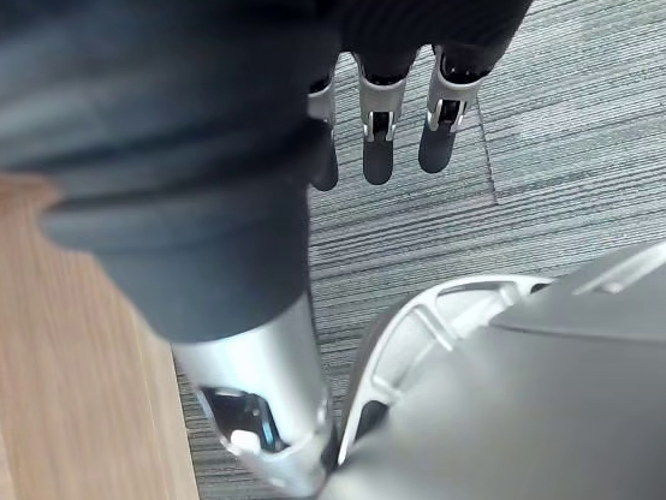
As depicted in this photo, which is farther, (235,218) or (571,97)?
(571,97)

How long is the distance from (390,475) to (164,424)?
2.175 feet

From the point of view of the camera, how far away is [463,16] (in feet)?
0.247

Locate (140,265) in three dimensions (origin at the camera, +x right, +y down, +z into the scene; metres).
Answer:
(-0.025, 0.002, 0.047)

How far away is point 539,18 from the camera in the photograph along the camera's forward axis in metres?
0.506

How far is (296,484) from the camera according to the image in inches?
3.67

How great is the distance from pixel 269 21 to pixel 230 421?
2.46 inches

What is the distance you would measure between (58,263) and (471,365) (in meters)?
0.746

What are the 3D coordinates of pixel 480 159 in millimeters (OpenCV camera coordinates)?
(212, -130, 528)

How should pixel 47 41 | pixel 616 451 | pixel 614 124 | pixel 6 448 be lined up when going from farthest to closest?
1. pixel 6 448
2. pixel 614 124
3. pixel 616 451
4. pixel 47 41

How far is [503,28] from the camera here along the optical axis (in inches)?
3.45

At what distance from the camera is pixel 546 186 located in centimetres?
50.2

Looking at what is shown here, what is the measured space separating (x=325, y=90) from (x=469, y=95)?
0.066m

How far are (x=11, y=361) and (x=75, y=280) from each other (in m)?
0.215

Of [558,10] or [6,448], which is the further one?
[6,448]

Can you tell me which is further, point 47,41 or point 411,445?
point 411,445

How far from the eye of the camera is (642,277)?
5.68 inches

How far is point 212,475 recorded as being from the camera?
642mm

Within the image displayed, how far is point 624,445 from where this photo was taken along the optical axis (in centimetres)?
5.9

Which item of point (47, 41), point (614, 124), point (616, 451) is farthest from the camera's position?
point (614, 124)

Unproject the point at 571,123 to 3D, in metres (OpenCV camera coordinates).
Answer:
(0.321, -0.170, 0.494)

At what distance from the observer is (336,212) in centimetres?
58.7
